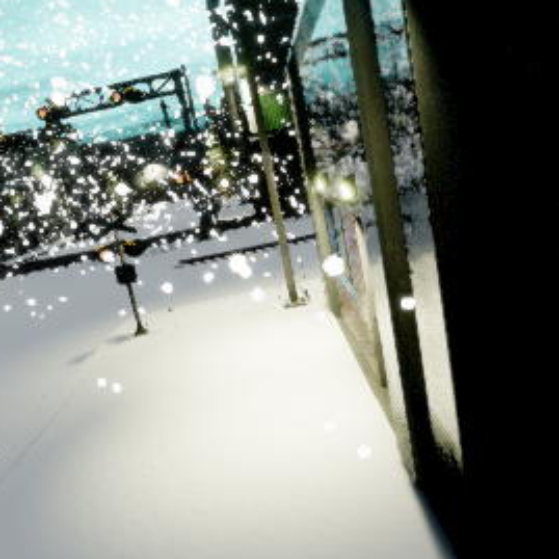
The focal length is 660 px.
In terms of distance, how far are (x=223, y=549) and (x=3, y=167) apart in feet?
212

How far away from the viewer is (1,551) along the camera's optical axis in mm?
6453

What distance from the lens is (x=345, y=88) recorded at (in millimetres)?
6147

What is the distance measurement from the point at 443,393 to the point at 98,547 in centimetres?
361

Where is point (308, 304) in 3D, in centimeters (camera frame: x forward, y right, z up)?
(1535, 64, -63)

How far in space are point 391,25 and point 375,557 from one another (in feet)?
13.3

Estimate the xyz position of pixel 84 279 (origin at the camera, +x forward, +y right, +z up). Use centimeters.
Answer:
(3232, -959, -10)

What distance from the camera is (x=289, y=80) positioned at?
13.4 m

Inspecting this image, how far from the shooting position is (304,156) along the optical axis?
13570 millimetres

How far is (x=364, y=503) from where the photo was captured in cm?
609

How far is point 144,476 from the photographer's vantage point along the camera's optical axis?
762cm

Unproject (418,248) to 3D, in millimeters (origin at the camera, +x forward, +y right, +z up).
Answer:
(5293, 1080, 221)

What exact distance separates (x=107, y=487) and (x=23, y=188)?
6099cm

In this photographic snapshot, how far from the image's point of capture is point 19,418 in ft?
38.7

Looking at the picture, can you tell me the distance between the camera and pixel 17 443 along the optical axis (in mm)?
9532

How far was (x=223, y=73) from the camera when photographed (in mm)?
47850

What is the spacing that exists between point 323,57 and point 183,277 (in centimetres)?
1761
